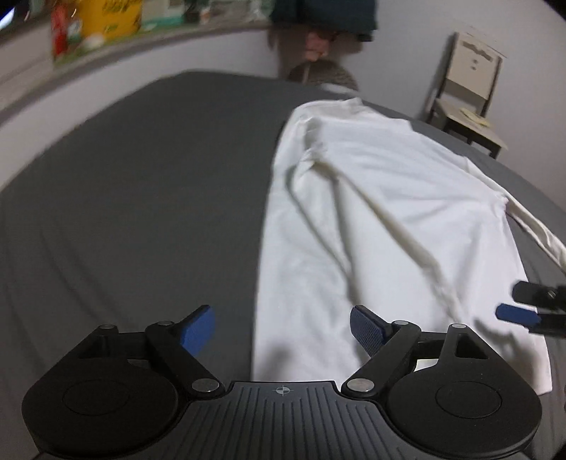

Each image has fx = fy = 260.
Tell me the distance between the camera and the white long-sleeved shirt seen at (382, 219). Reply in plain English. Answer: Its depth is about 29.2 cm.
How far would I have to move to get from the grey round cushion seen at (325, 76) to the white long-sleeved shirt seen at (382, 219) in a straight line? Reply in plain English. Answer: About 150.4 cm, straight-line.
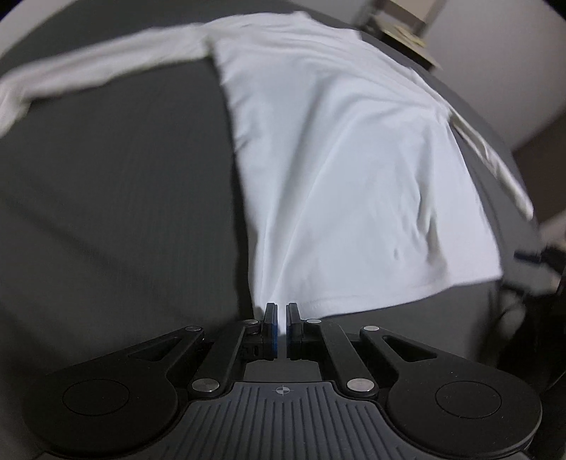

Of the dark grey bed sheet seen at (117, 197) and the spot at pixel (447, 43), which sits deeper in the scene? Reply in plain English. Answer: The spot at pixel (447, 43) lies farther out.
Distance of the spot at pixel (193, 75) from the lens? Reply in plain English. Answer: 30.1 cm from the camera.
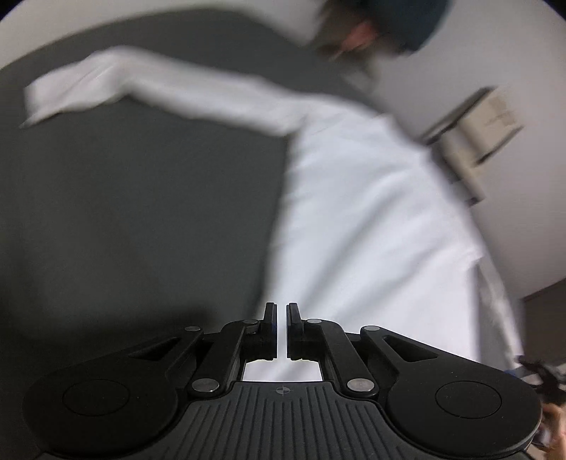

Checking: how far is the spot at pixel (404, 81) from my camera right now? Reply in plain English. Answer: 139.3 cm.
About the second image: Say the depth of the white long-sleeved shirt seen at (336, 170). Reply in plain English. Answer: I'd say 28.3 cm.
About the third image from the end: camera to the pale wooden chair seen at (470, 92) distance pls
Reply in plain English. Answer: 117.7 cm or so.
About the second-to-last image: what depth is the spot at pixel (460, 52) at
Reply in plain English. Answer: It's about 122.5 cm away.
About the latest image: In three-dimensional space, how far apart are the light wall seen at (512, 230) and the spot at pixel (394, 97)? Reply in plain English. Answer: It comes to 147.5 cm.
